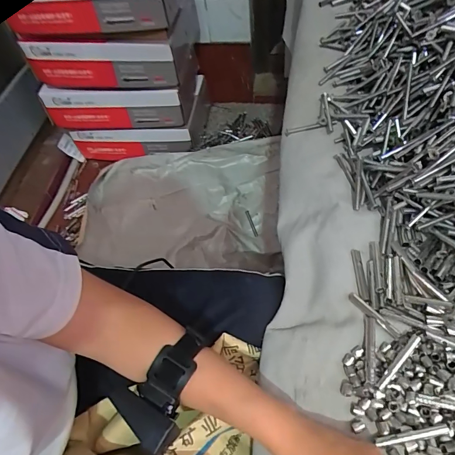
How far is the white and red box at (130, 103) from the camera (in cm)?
104.1
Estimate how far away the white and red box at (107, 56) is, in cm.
92.9
